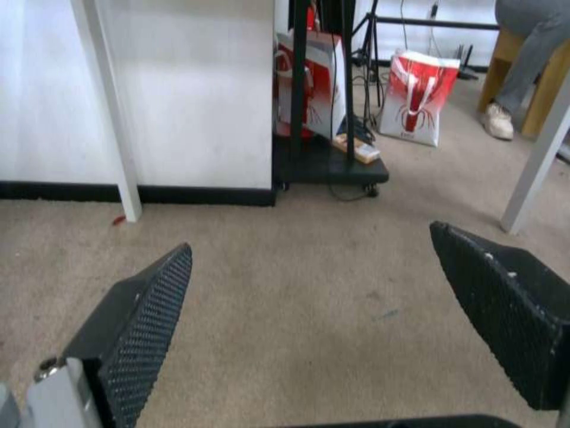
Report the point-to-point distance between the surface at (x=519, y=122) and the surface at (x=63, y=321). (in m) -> Straight-line distance, the surface at (x=519, y=122) to the surface at (x=63, y=321): 2.230 m.
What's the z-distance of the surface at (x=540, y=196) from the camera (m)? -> As far as I can tell, the surface at (x=540, y=196) is 1.138 m from the camera.
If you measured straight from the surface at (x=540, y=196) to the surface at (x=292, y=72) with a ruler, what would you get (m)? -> The real-world distance between the surface at (x=540, y=196) and the surface at (x=292, y=72) is approximately 1.052 m.
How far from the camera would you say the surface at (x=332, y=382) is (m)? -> As far as I can tell, the surface at (x=332, y=382) is 0.549 m from the camera.
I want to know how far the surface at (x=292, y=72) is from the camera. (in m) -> The distance between the camera and the surface at (x=292, y=72) comes out to 0.912 m.
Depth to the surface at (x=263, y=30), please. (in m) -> The distance between the lens and the surface at (x=263, y=30) is 0.744 m.
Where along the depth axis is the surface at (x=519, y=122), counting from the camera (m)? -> Seen from the camera, the surface at (x=519, y=122) lies at a depth of 1.696 m.
